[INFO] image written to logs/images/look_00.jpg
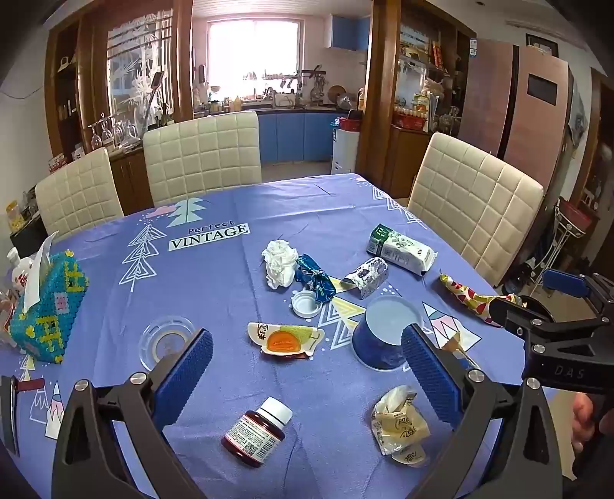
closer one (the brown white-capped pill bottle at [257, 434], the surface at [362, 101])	brown white-capped pill bottle at [257, 434]
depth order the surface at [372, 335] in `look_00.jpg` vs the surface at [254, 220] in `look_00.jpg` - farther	surface at [254, 220] in `look_00.jpg`
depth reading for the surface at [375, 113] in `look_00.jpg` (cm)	166.6
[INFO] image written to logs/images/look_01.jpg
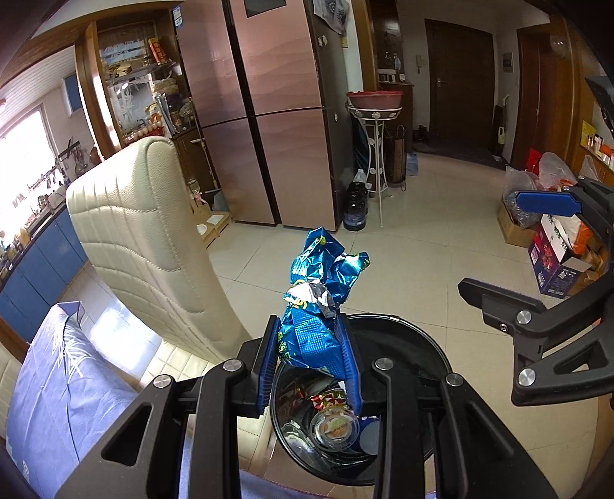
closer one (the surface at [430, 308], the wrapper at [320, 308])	wrapper at [320, 308]
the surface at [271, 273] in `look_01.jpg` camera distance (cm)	134.2
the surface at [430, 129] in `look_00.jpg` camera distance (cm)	157.5
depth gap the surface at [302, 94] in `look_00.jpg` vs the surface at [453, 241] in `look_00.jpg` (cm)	226.0
